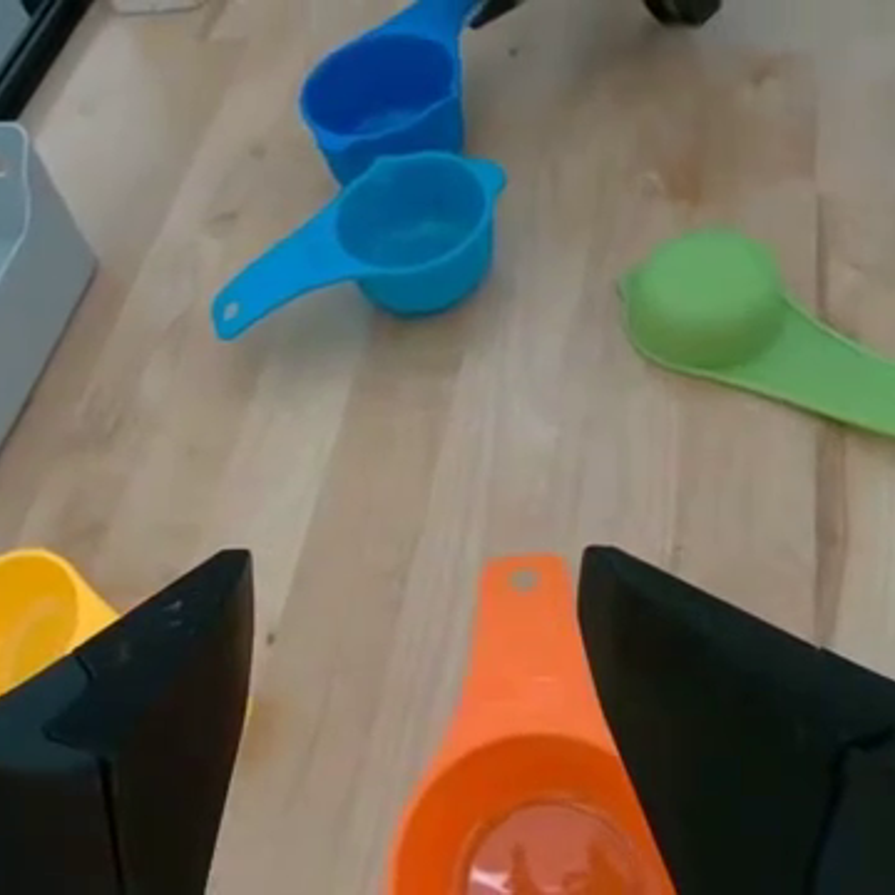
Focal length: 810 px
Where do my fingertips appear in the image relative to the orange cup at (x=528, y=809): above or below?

above

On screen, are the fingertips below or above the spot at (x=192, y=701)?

above

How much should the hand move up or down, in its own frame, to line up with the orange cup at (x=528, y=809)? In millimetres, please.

down by 134 millimetres

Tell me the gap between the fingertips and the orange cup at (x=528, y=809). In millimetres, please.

174 millimetres

